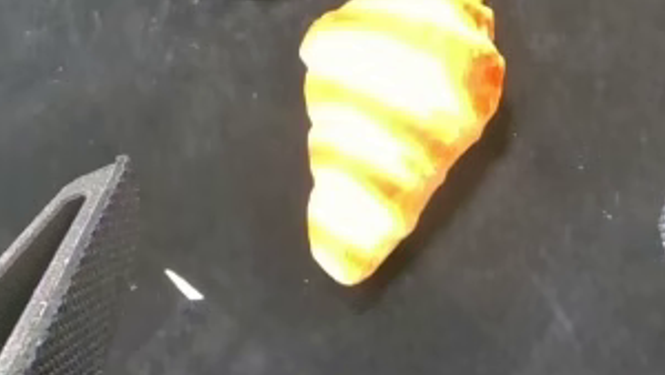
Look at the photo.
Depth reading at the spot at pixel (608, 123) in inches? Answer in JSON.
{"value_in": 11.5}

From the spot at pixel (626, 29), how far is the spot at pixel (517, 356) in inches? Answer in JSON.
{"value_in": 5.7}

Could you estimate how far the spot at pixel (63, 238) is from the camera in inches? Answer in JSON.
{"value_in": 4.5}

distance from camera to the spot at pixel (517, 356) in inches? Answer in JSON.
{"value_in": 10.7}

does the spot at pixel (229, 300) sit further than 22 inches away from the lens
Answer in JSON.
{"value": false}

